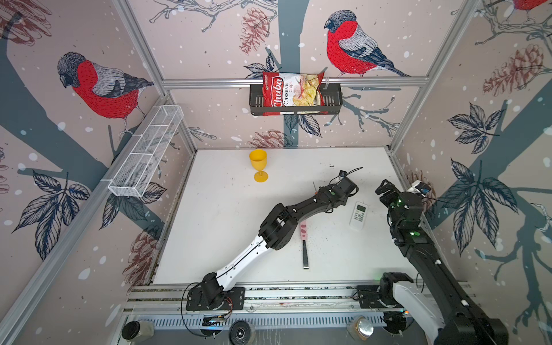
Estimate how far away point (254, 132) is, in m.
1.202
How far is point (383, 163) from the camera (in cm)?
117.8
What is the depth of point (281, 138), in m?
1.238
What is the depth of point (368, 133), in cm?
121.7
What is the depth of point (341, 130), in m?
1.200
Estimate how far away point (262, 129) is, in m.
1.187
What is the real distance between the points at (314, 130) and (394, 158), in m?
0.514
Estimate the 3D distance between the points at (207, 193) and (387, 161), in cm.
99.5
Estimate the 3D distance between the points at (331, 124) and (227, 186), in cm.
65.5
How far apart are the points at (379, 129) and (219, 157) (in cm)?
93.2
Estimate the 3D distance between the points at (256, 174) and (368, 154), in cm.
65.6
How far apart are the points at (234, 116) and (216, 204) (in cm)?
47.0
